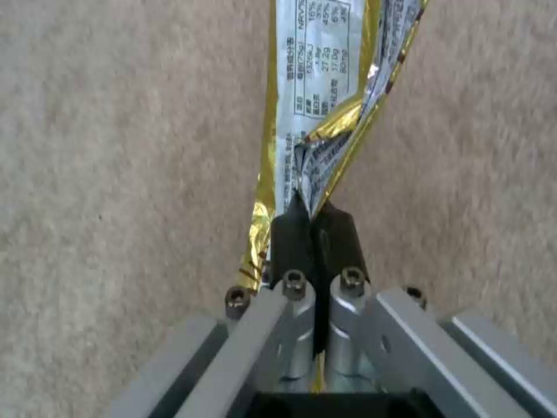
**Quick check: how far is the spot at pixel (526, 199) from the spot at pixel (261, 248), in cm? Just the number.**
14.1

**Looking from the camera, how much further away is the spot at pixel (119, 177) than the spot at pixel (289, 241), in cm? Just the number.**
5.7

**How far is the spot at pixel (526, 199) from me, looking through this camera, in cm? Just the number.**
14.9

**How far does the spot at pixel (411, 179) lie from the point of view of this shot, in cm? Just the number.**
15.5

**How far does the spot at pixel (289, 241) sit from the spot at pixel (123, 242), in cm? Just the number.**
10.7

**If you measured straight from the spot at pixel (119, 177) to the spot at pixel (262, 241) with a ruler, what would you get, in cm? Just the number.**
9.6

**Is the spot at pixel (261, 248) less than 9 centimeters out from the lens?**
no

